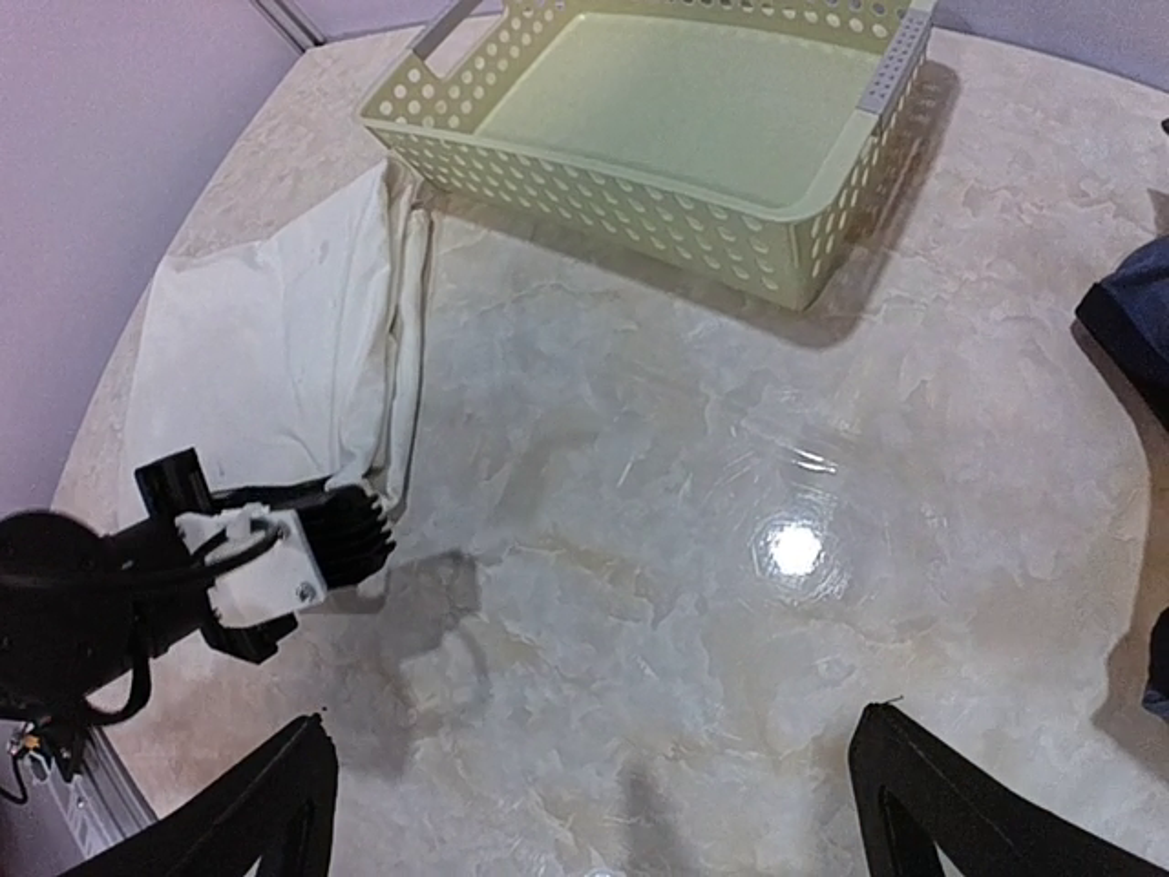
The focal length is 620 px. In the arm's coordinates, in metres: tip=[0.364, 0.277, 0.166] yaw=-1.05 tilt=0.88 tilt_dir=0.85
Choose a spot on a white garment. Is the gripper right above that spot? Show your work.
White garment: pixel (278, 366)
Going straight down, the gripper lands at: (738, 701)
Error right in the picture ≈ -0.291 m
Error up in the picture ≈ 0.214 m
Picture right, in the arm's axes = (cos(yaw), sin(yaw)) = (cos(-1.05), sin(-1.05)) = (0.498, -0.867)
Picture up, in the arm's axes = (-sin(yaw), cos(yaw)) = (0.867, 0.498)
Move = error right × picture right + error up × picture up = -0.291 × (0.498, -0.867) + 0.214 × (0.867, 0.498) = (0.041, 0.359) m
Target = tip + move = (0.364, 0.277) + (0.041, 0.359) = (0.405, 0.636) m
Length of the move = √(0.041² + 0.359²) = 0.361 m
Lined up (within 0.02 m)? 0.361 ≥ 0.02, so no
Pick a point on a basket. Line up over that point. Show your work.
Basket: pixel (713, 136)
Going straight down, the gripper lands at: (738, 701)
Error right in the picture ≈ 0.022 m, ignoring height (the point only appears left of the landing spot because of the viewpoint)
Error up in the picture ≈ 0.290 m
Picture right, in the arm's axes = (cos(yaw), sin(yaw)) = (cos(-1.05), sin(-1.05)) = (0.498, -0.867)
Picture up, in the arm's axes = (-sin(yaw), cos(yaw)) = (0.867, 0.498)
Move = error right × picture right + error up × picture up = 0.022 × (0.498, -0.867) + 0.290 × (0.867, 0.498) = (0.262, 0.125) m
Target = tip + move = (0.364, 0.277) + (0.262, 0.125) = (0.626, 0.402) m
Length of the move = √(0.262² + 0.125²) = 0.290 m
Already lined up (within 0.02 m)? 0.290 ≥ 0.02, so no
